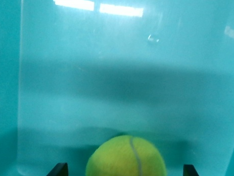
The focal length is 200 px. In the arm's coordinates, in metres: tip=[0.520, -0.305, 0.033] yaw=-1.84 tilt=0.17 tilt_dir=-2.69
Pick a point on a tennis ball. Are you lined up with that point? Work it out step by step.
Tennis ball: at (126, 175)
Spot straight below the gripper: (127, 169)
Gap right in the picture ≈ -0.001 m
Gap up in the picture ≈ 0.002 m
Picture right, in the arm's axes = (cos(yaw), sin(yaw)) = (cos(-1.84), sin(-1.84)) = (-0.266, -0.964)
Picture up, in the arm's axes = (-sin(yaw), cos(yaw)) = (0.964, -0.266)
Move = gap right * picture right + gap up * picture up = -0.001 * (-0.266, -0.964) + 0.002 * (0.964, -0.266) = (0.002, 0.000) m
Goal = tip + move = (0.520, -0.305) + (0.002, 0.000) = (0.522, -0.305) m
Distance to move = sqrt(0.002^2 + 0.000^2) = 0.002 m
Lined up (within 0.02 m)? 0.002 < 0.02, so yes
